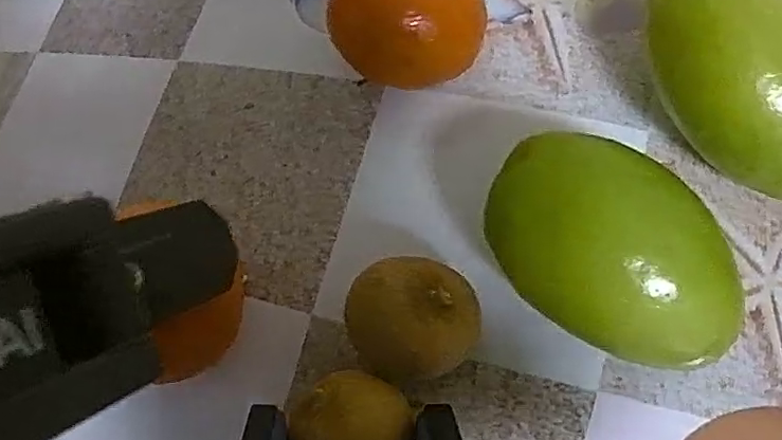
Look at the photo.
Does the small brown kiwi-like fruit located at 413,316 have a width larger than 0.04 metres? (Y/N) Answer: N.
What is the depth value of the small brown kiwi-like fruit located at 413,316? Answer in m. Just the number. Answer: 0.12
